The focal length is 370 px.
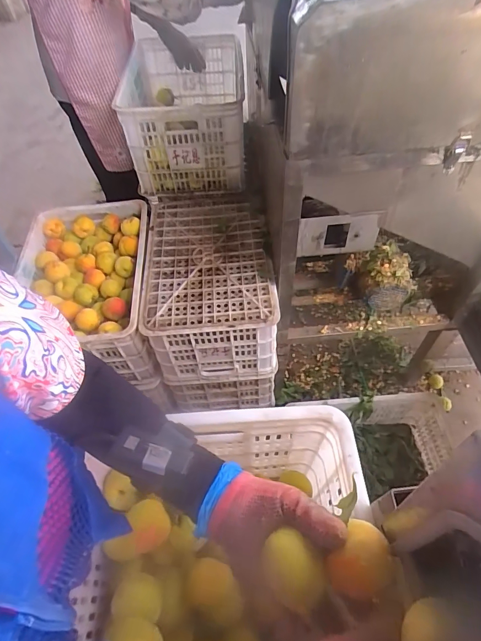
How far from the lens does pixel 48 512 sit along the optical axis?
24.3cm

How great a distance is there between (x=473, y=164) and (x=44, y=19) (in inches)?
43.07

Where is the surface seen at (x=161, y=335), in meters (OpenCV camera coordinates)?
(-0.192, 0.035, 0.885)

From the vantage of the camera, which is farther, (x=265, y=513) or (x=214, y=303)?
(x=214, y=303)

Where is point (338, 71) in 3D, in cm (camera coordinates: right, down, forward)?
(15.5, -39.3, 57.7)

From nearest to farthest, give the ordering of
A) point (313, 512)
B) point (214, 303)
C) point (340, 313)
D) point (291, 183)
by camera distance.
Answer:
point (313, 512), point (291, 183), point (214, 303), point (340, 313)

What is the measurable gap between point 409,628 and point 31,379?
315 mm

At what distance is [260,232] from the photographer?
1.036m

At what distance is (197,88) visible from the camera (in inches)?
48.78

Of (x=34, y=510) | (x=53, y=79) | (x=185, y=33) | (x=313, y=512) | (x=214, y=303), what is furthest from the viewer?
(x=185, y=33)

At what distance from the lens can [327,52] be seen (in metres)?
0.525

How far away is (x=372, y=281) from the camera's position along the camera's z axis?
1083 millimetres

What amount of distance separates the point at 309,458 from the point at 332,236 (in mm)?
864

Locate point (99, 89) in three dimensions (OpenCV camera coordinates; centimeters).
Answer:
(-40.9, -67.1, 106.2)

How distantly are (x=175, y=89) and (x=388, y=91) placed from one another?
0.881m

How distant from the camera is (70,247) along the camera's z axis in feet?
3.760

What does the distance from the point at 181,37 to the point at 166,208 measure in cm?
57.3

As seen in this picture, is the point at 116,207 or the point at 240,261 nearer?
the point at 240,261

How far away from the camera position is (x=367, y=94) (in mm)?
643

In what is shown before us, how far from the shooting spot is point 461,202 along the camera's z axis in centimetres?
83.4

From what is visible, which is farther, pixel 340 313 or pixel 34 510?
pixel 340 313

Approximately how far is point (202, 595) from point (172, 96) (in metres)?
1.430

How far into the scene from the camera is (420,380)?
1.492m
